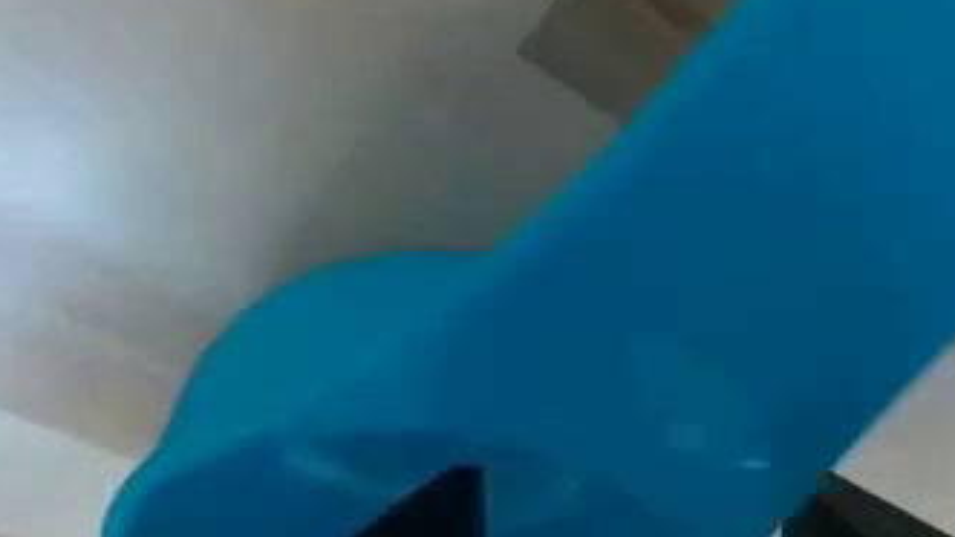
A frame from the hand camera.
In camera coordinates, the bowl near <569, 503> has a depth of 10.7 cm.
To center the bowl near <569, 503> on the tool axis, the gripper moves 0.9 cm to the left and 0.2 cm up.
